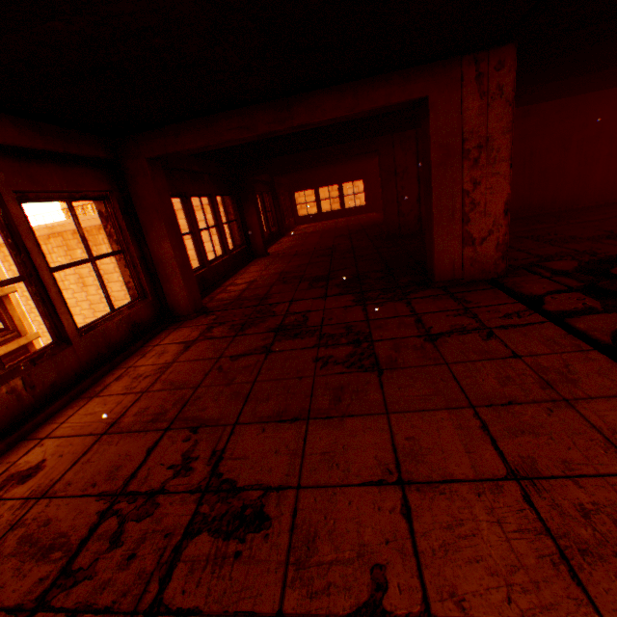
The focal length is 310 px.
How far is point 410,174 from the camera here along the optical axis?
8391 millimetres

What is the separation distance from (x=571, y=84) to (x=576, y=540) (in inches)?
320

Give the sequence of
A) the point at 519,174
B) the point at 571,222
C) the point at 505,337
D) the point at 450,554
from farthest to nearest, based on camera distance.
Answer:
the point at 519,174 → the point at 571,222 → the point at 505,337 → the point at 450,554

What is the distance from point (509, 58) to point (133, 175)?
4.81 m

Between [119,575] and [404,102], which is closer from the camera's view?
[119,575]

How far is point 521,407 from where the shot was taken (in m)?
1.97

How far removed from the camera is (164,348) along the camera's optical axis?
3.95 meters

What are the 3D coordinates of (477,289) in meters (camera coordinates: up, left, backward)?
(0.24, -2.19, -4.00)

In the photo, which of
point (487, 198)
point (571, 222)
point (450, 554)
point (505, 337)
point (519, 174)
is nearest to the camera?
point (450, 554)

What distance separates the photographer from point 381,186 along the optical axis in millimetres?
8664

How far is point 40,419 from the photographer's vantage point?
2754mm

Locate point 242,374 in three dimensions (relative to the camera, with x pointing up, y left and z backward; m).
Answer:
(-0.64, 0.64, -2.98)

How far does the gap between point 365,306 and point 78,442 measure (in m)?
3.28

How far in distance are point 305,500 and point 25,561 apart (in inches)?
57.2

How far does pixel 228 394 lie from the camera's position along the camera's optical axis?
269cm

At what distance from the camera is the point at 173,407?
266cm

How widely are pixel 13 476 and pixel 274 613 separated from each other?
218 cm

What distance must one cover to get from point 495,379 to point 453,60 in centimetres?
354

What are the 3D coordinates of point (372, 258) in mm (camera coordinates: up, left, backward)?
(1088, -1404, -6758)

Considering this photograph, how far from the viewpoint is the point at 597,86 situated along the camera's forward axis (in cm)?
664

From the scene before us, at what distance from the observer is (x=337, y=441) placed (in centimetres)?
197

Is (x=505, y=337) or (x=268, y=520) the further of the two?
(x=505, y=337)
